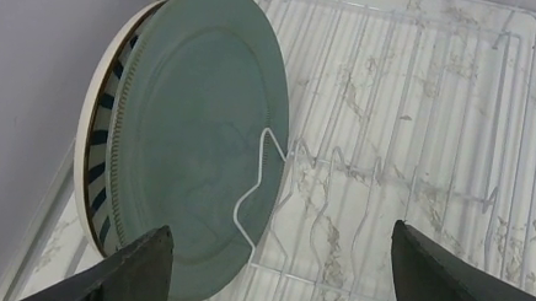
<question>In which lateral direction, left or right, does the teal plate seen at (203,84) sit relative to the gripper?</question>
<answer>left</answer>
<question>Which direction, left or right, aligns the end effector with the dish rack seen at (428,35)?</question>
<answer>right</answer>
<question>Project the fingertip-to-teal plate seen at (203,84) vector onto the approach axis: how long is it?</question>
<answer>17.8 cm</answer>
<question>What forward distance along the gripper's pointing direction separates the fingertips from the dish rack seen at (428,35)?</question>
<answer>37.0 cm</answer>
